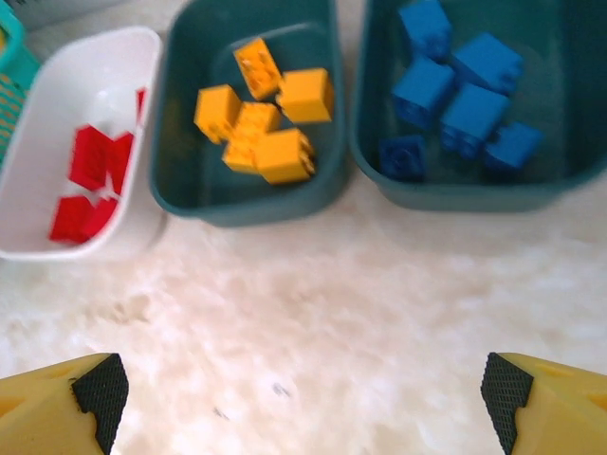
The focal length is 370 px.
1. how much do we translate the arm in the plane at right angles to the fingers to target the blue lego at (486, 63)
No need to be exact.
Right by 139mm and up by 65mm.
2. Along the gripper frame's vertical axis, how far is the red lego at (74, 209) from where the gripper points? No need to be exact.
Down by 70mm.
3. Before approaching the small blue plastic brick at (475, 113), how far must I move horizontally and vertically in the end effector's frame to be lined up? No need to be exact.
Right by 126mm and up by 33mm.
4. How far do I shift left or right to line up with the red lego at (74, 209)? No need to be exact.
Left by 232mm.
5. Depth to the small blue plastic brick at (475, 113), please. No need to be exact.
270mm.
